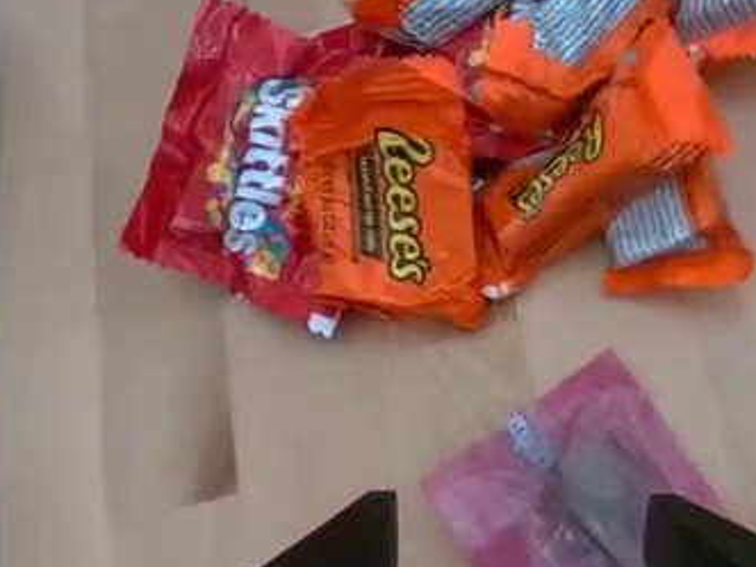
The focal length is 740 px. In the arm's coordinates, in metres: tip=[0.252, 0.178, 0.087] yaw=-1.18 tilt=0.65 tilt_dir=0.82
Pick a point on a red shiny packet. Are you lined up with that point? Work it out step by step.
Red shiny packet: pixel (217, 178)
Spot straight below the gripper: (606, 532)
Gap right in the image ≈ -0.111 m
Gap up in the image ≈ 0.107 m
Image right, in the arm's axes = (cos(yaw), sin(yaw)) = (cos(-1.18), sin(-1.18)) = (0.381, -0.925)
Image up, in the arm's axes = (-sin(yaw), cos(yaw)) = (0.925, 0.381)
Move = gap right × image right + gap up × image up = -0.111 × (0.381, -0.925) + 0.107 × (0.925, 0.381) = (0.057, 0.143) m
Target = tip + move = (0.252, 0.178) + (0.057, 0.143) = (0.309, 0.321) m
Distance to move = √(0.057² + 0.143²) = 0.154 m
Lined up (within 0.02 m)? 0.154 ≥ 0.02, so no
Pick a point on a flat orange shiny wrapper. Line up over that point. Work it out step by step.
Flat orange shiny wrapper: pixel (388, 203)
Spot straight below the gripper: (606, 532)
Gap right in the image ≈ -0.057 m
Gap up in the image ≈ 0.095 m
Image right, in the arm's axes = (cos(yaw), sin(yaw)) = (cos(-1.18), sin(-1.18)) = (0.381, -0.925)
Image up, in the arm's axes = (-sin(yaw), cos(yaw)) = (0.925, 0.381)
Move = gap right × image right + gap up × image up = -0.057 × (0.381, -0.925) + 0.095 × (0.925, 0.381) = (0.066, 0.089) m
Target = tip + move = (0.252, 0.178) + (0.066, 0.089) = (0.318, 0.267) m
Distance to move = √(0.066² + 0.089²) = 0.111 m
Lined up already (within 0.02 m)? 0.111 ≥ 0.02, so no
